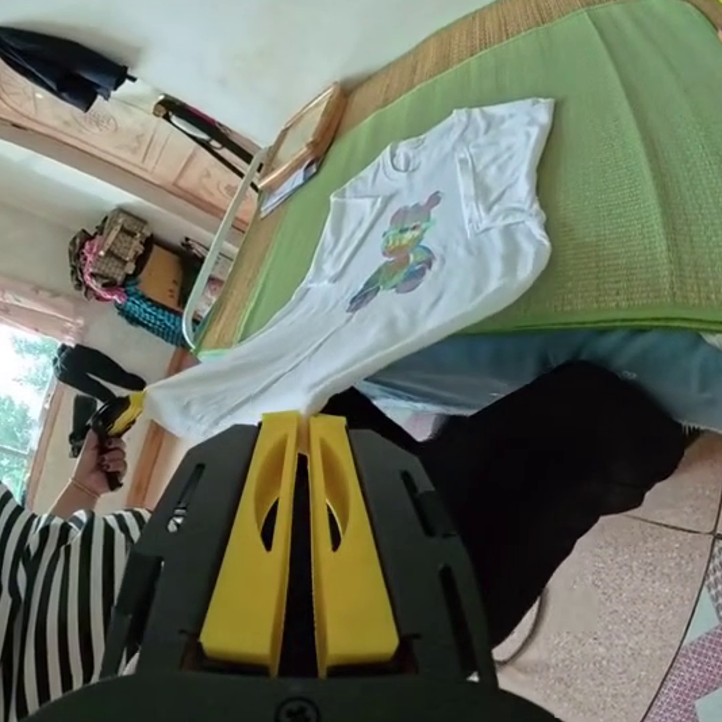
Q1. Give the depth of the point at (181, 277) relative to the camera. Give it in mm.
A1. 2624 mm.

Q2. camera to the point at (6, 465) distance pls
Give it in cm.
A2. 225.3 cm.

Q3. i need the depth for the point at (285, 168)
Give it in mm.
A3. 1191 mm.

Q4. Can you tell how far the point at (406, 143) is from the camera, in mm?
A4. 804 mm.

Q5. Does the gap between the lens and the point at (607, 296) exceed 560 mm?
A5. Nope.

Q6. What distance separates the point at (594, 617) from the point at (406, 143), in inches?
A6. 44.1 in.

